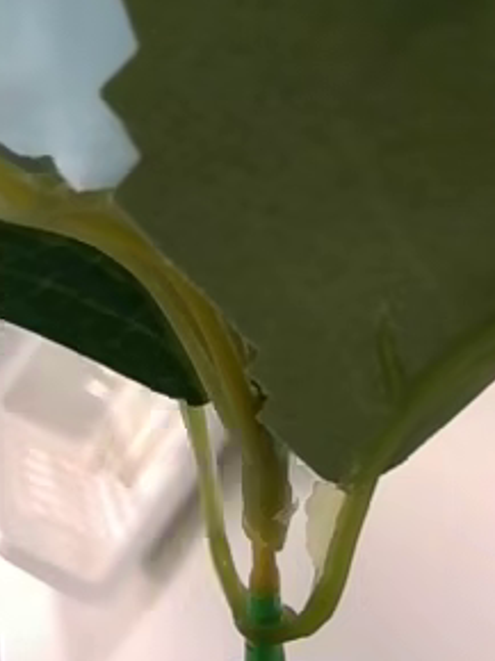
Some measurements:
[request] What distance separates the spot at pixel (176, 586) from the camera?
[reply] Approx. 678 millimeters
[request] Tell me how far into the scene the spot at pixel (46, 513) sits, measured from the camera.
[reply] Approx. 747 millimeters
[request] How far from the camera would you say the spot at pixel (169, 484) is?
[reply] Approx. 675 millimeters
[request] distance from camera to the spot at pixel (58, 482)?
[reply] Approx. 812 millimeters
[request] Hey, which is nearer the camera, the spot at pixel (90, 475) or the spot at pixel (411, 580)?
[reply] The spot at pixel (411, 580)
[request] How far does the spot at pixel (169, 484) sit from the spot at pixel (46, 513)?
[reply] Approx. 133 millimeters
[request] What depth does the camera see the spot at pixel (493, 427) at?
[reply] Approx. 494 millimeters
